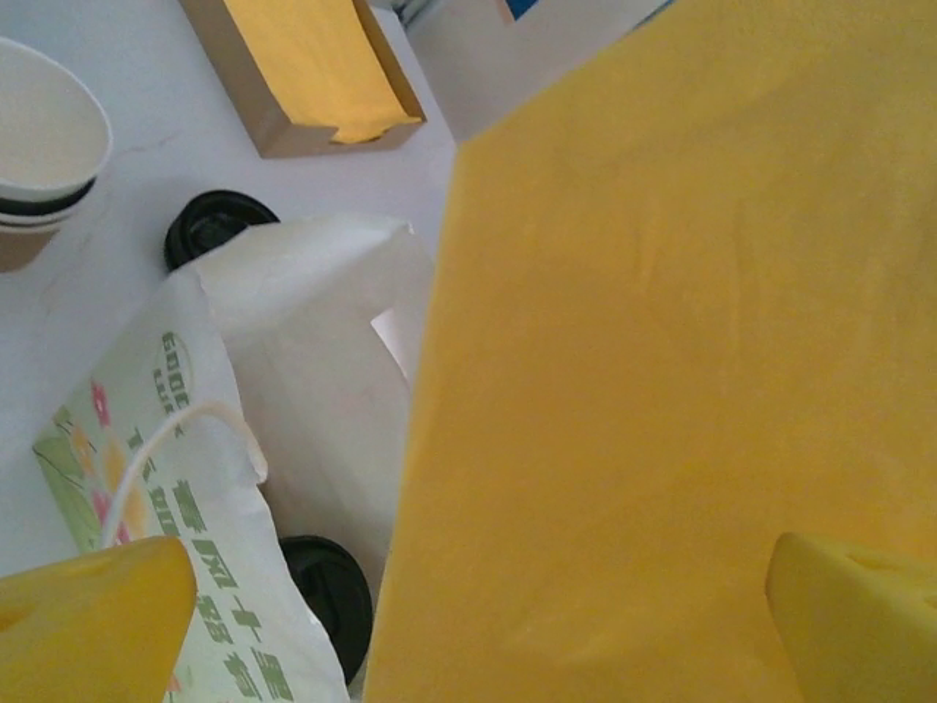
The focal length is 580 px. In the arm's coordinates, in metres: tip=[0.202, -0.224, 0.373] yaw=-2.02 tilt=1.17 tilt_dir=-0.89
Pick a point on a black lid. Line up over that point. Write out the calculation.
Black lid: pixel (215, 216)
Where the gripper would land: (21, 658)
Offset right in the image ≈ 0.019 m
Offset up in the image ≈ 0.308 m
Image right, in the arm's axes = (cos(yaw), sin(yaw)) = (cos(-2.02), sin(-2.02)) = (-0.434, -0.901)
Image up, in the arm's axes = (-sin(yaw), cos(yaw)) = (0.901, -0.434)
Move = offset right × image right + offset up × image up = 0.019 × (-0.434, -0.901) + 0.308 × (0.901, -0.434) = (0.269, -0.151) m
Goal = tip + move = (0.202, -0.224) + (0.269, -0.151) = (0.471, -0.375) m
Length of the move = √(0.269² + (-0.151)²) = 0.308 m
Lined up before the move (within 0.02 m)? 0.308 ≥ 0.02, so no
